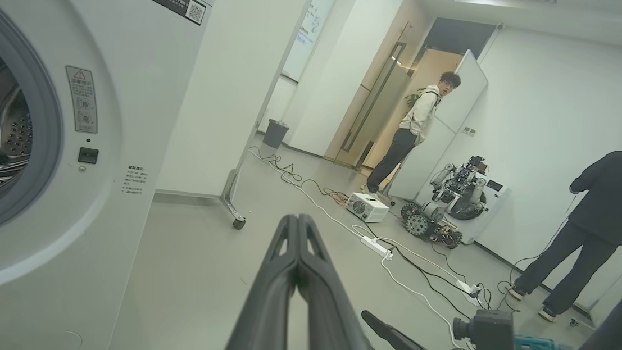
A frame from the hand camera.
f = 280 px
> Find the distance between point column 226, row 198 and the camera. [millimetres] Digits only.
1260
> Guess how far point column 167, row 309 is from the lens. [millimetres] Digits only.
711
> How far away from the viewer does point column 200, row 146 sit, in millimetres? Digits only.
1055
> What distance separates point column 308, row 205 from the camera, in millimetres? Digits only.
1919
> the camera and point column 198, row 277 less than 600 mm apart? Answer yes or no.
no
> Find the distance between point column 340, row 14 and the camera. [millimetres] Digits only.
3133
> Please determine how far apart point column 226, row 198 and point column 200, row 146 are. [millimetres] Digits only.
303
